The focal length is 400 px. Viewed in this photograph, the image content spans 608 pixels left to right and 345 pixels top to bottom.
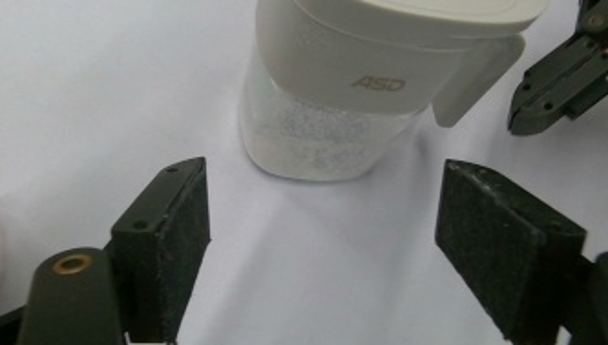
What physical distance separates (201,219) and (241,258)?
8.8cm

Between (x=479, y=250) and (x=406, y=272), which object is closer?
(x=479, y=250)

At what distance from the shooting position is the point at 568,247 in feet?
0.233

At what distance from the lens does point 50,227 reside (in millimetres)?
166

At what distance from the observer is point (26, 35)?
20.3cm

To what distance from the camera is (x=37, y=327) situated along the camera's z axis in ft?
0.176

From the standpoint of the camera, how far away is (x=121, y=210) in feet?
0.579

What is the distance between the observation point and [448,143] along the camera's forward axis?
0.243 m

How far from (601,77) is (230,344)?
0.182 metres

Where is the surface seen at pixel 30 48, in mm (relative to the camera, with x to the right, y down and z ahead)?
(-143, -65, 200)

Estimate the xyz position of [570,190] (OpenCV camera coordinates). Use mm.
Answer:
(165, 11, 253)

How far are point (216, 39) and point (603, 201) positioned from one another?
0.260 metres

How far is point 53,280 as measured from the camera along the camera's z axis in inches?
2.49

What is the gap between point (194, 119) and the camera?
0.206m

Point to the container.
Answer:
[373,62]

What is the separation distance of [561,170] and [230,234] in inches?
8.38

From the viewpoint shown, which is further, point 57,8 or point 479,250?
point 57,8

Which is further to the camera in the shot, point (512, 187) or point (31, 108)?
point (31, 108)
